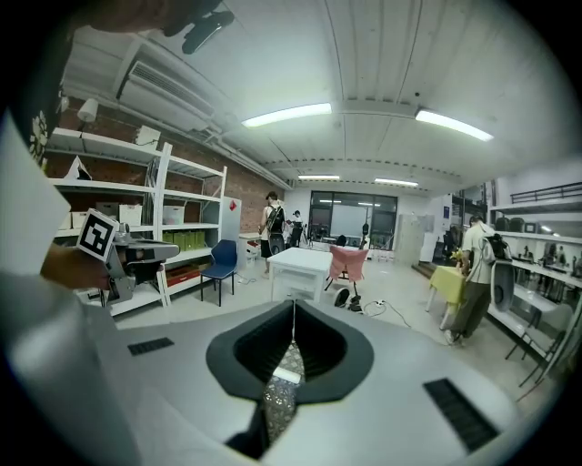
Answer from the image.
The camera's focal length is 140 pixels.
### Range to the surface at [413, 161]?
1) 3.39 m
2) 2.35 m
2

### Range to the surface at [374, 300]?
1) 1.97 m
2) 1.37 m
1

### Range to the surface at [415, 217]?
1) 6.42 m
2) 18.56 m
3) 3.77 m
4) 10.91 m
3

